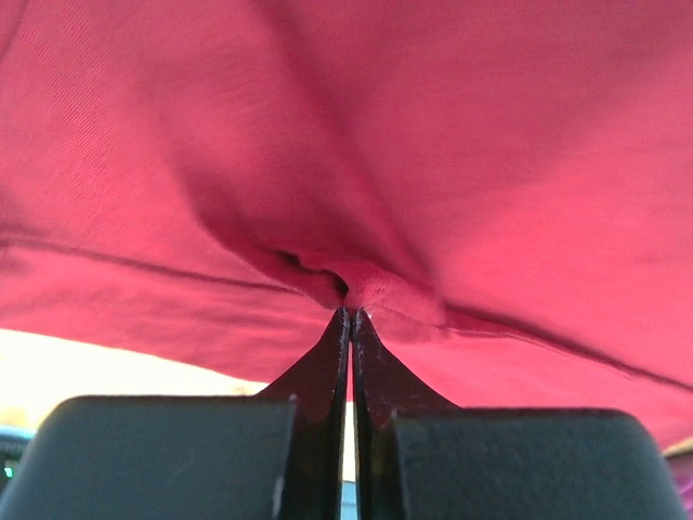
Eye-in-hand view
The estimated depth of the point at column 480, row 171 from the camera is 166mm.
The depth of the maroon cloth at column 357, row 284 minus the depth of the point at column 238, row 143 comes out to 32mm.
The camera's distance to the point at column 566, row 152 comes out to 162mm.
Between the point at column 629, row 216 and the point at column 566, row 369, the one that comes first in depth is the point at column 629, row 216.
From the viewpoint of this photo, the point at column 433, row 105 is 144mm away.
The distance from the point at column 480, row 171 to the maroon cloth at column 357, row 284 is 67mm.
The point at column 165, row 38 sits 121mm from the camera.
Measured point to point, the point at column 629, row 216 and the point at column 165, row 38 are 200mm apart.
